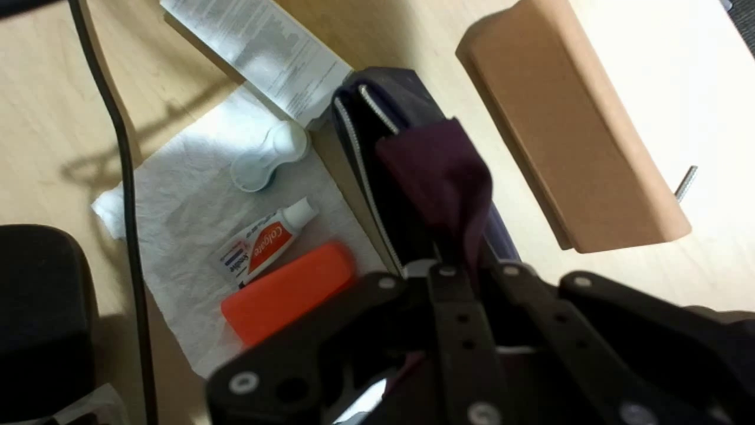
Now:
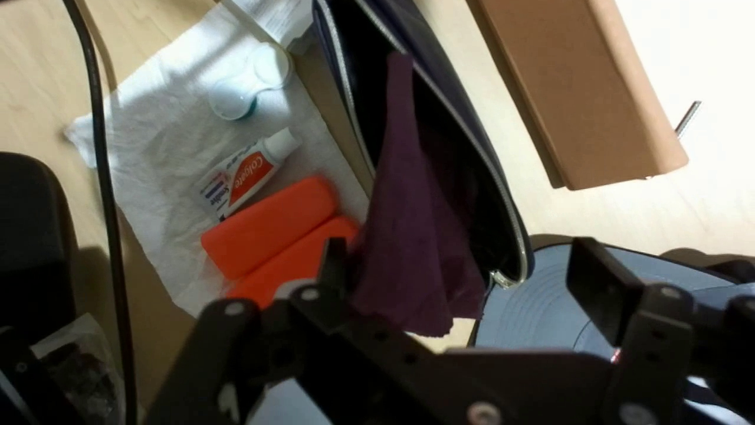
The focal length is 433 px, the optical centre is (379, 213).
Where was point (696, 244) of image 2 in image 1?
[704, 300]
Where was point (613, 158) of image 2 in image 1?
[619, 225]
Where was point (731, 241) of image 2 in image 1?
[739, 297]
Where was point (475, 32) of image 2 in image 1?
[480, 106]
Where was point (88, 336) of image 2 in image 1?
[106, 406]
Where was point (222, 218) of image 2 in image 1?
[241, 285]
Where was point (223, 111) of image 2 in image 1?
[243, 184]
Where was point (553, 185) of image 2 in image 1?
[561, 247]
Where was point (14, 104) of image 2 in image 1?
[43, 180]
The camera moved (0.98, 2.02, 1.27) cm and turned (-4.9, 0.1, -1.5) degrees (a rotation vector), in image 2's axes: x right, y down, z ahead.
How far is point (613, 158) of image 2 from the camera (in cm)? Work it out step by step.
Same point in image 1: (619, 225)
Lens distortion: small
With the camera's turn undone = (619, 225) rotated by (4.9, -0.1, 1.5) degrees = (618, 194)
Parallax in y = 194 - 158 = 36 px
Pixels from centre = 194 - 213 = -19 px
Depth = (focal length * move down - pixels from centre * move ahead) / parallax = (433 * 2.02 - (-19) * 1.27) / 36 = (874.66 - (-24.13)) / 36 = 898.79 / 36 = 25.0 cm
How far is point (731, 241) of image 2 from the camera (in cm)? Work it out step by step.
Same point in image 1: (739, 297)
Lens distortion: small
With the camera's turn undone = (739, 297) rotated by (4.9, -0.1, 1.5) degrees = (731, 268)
Parallax in y = 268 - 241 = 27 px
Pixels from centre = 268 - 213 = 55 px
Depth = (focal length * move down - pixels from centre * move ahead) / parallax = (433 * 2.02 - 55 * 1.27) / 27 = (874.66 - 69.85) / 27 = 804.81 / 27 = 29.8 cm
